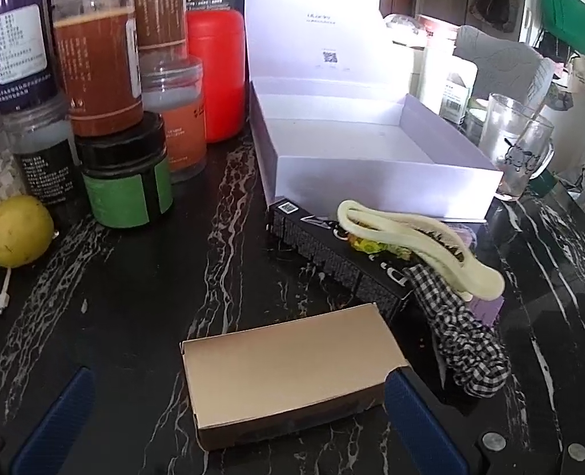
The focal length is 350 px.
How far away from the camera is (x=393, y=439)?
0.157 meters

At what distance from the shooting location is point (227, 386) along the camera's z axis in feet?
0.438

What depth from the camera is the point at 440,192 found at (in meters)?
0.293

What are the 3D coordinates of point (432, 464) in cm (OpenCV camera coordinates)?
(3.9, 5.7, 7.3)

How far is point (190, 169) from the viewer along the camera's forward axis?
318 mm

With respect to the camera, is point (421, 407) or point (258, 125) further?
point (258, 125)

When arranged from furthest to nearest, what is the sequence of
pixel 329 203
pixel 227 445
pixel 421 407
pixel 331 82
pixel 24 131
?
pixel 331 82 > pixel 329 203 > pixel 24 131 > pixel 227 445 > pixel 421 407

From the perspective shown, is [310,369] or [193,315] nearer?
[310,369]

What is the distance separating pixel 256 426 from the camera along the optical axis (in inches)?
5.18

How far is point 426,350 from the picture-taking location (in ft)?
0.665

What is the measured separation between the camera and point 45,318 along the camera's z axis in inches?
7.22

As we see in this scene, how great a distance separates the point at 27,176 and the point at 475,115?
0.585m

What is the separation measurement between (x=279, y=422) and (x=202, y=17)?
35.4cm

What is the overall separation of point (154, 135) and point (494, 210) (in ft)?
1.144

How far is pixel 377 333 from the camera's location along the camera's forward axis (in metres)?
0.163

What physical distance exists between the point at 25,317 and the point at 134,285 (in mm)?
82

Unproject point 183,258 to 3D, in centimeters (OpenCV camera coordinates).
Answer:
(-7.8, 1.5, 24.2)

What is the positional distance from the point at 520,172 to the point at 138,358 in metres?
0.412

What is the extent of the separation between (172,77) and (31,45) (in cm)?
12.0

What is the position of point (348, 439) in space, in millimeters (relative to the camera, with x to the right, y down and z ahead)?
(32, 101, 156)

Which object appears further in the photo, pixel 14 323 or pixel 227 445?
pixel 14 323

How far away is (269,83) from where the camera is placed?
417 mm

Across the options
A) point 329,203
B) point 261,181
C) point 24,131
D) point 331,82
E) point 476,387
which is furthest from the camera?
point 331,82
